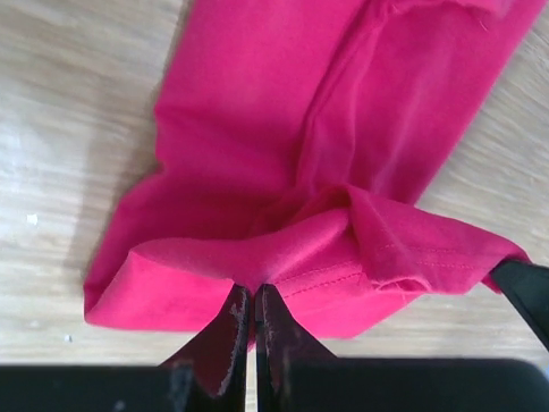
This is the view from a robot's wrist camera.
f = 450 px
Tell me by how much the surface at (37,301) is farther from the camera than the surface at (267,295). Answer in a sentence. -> From the camera, the surface at (37,301) is more distant than the surface at (267,295) by 0.088 m.
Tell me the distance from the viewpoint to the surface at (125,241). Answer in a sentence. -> The z-distance from the camera to the surface at (125,241) is 0.211 m.
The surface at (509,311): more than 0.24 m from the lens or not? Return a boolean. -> True
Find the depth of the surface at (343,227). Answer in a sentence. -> The camera is separated from the surface at (343,227) by 0.188 m.
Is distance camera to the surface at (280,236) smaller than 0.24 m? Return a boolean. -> True
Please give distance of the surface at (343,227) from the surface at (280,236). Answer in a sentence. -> The segment joining the surface at (343,227) and the surface at (280,236) has a length of 0.030 m.
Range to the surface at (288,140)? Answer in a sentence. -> The surface at (288,140) lies at roughly 0.226 m from the camera.
